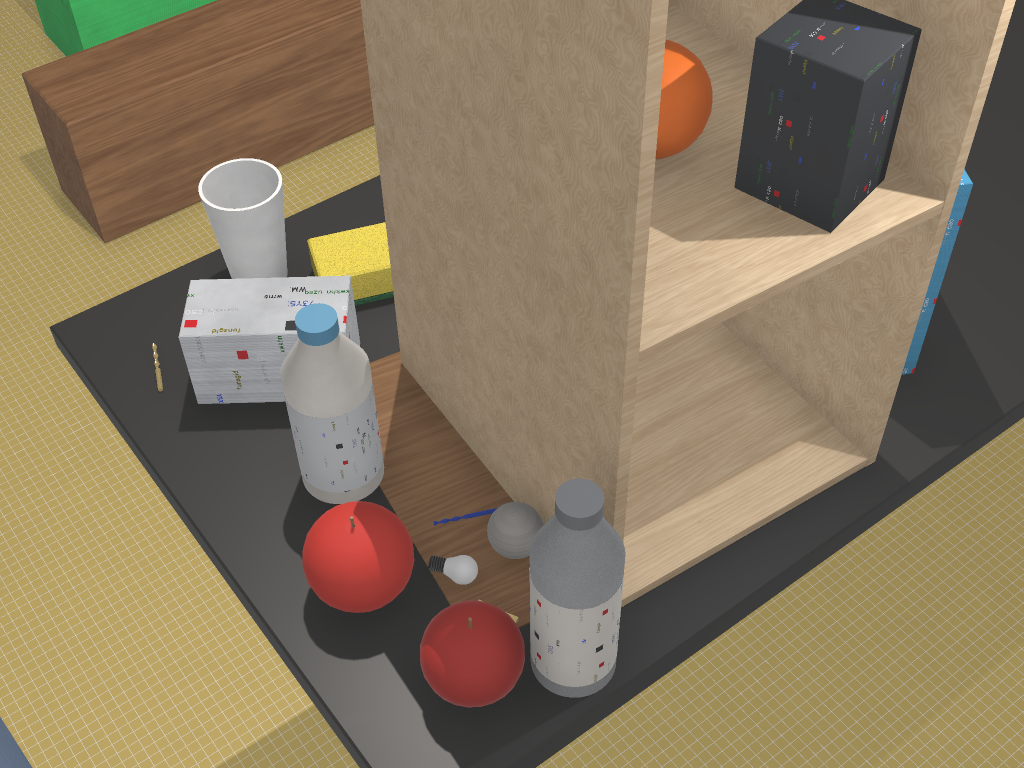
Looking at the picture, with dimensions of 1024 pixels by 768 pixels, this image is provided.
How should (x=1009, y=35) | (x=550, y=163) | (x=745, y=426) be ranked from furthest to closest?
(x=1009, y=35) → (x=745, y=426) → (x=550, y=163)

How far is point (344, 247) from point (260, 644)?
0.86 metres

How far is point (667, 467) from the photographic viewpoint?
1024 millimetres

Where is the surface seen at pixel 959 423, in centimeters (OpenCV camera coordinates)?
(37.0, 3.3, 106.5)

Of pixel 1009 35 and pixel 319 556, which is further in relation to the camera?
pixel 1009 35

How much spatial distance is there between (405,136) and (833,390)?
39.8cm

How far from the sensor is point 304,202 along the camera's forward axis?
2.50 m

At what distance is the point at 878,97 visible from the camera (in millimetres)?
762

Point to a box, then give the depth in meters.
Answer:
[824, 108], 0.759 meters

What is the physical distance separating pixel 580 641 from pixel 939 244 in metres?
0.36

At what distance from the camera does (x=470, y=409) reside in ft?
3.33

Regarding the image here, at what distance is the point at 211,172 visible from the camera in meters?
1.13

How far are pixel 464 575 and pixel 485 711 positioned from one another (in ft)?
0.34

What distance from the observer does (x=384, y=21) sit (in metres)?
0.84

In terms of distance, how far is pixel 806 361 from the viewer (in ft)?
3.43

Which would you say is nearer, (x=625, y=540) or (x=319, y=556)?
(x=319, y=556)

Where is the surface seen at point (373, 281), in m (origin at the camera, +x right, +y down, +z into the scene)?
(-0.124, -0.092, 1.155)

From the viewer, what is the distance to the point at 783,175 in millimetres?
811
